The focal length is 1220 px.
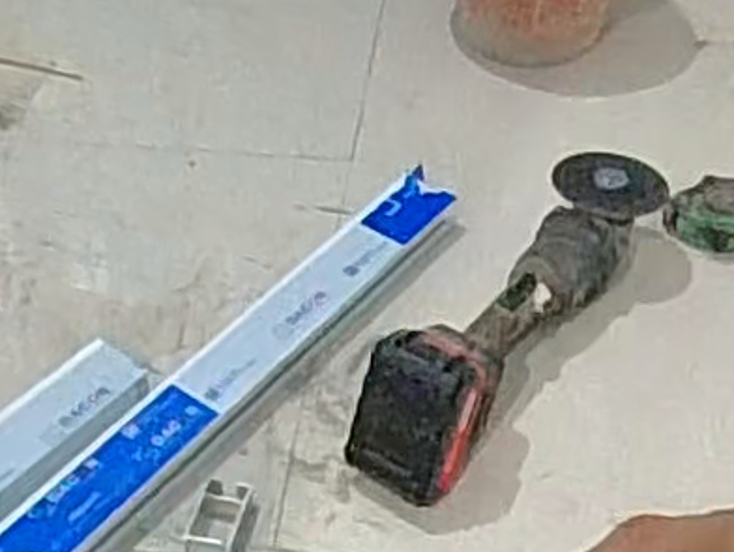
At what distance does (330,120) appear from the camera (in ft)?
4.258

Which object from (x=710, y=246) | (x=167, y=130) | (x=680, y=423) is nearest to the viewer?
(x=680, y=423)

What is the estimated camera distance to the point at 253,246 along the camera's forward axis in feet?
3.820

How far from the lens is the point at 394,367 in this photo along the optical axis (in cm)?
87.8

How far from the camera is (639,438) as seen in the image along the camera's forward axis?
3.231 feet

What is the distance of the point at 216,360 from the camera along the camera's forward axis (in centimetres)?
97.6

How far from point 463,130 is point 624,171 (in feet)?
0.973

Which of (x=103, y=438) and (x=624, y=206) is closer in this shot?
(x=103, y=438)

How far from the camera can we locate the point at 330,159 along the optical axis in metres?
1.249

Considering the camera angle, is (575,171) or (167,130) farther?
(167,130)

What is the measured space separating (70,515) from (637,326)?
504 mm

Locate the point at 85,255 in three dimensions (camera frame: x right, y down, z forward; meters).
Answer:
(-0.263, -0.019, 1.132)

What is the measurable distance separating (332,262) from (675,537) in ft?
2.676

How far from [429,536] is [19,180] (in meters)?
0.575

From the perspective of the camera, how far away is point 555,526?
909 millimetres

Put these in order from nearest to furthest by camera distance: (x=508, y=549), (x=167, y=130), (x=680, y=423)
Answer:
(x=508, y=549) < (x=680, y=423) < (x=167, y=130)

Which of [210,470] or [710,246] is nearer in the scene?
[210,470]

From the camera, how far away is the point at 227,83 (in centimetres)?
134.4

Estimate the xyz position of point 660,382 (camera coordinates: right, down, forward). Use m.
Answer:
(0.246, 0.089, 1.032)

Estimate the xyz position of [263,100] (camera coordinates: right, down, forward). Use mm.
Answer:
(-113, -192, 1319)

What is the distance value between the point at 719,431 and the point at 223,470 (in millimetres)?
403

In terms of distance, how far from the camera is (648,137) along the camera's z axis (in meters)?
1.345

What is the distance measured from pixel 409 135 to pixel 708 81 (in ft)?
1.144
